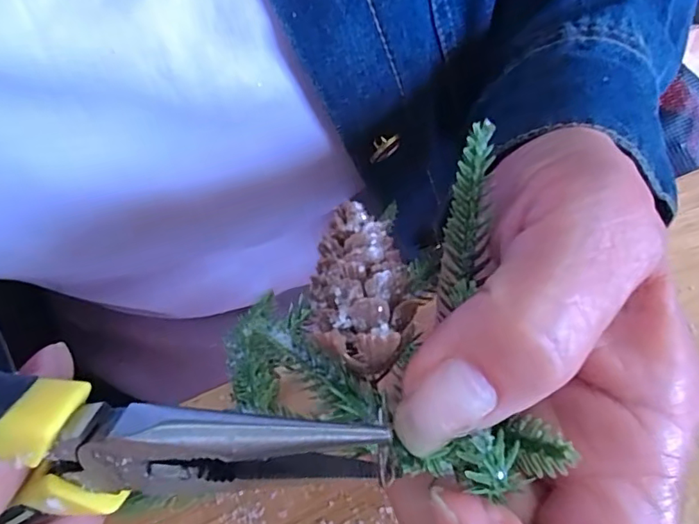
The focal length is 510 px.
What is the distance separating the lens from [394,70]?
6.86 inches

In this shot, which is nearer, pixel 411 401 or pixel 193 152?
pixel 411 401

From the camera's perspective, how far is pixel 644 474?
3.61 inches

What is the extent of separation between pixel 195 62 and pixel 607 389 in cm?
14.6

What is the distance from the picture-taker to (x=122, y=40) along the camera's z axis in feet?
0.501

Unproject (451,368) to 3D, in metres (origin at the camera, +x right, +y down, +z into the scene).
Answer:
(0.018, 0.019, 0.091)

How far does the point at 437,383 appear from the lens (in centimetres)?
9.2

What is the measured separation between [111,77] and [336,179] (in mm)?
85

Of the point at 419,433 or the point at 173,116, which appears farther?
the point at 173,116

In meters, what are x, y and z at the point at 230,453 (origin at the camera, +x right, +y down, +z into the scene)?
(-0.023, 0.037, 0.098)

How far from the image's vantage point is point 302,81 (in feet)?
0.543

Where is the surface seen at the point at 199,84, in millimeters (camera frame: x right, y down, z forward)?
(-48, -57, 165)

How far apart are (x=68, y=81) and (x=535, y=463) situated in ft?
0.539

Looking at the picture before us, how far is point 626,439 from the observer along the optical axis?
3.69 inches

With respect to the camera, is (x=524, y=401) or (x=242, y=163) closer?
(x=524, y=401)

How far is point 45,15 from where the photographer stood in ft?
0.489

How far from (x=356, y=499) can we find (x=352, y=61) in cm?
14.8

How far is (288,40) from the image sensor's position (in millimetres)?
157

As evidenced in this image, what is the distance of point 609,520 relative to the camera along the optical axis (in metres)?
0.091

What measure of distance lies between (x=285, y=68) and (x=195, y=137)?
0.129 feet

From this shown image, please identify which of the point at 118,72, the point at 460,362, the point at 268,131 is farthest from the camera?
the point at 268,131

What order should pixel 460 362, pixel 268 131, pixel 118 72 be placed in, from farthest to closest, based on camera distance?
pixel 268 131, pixel 118 72, pixel 460 362
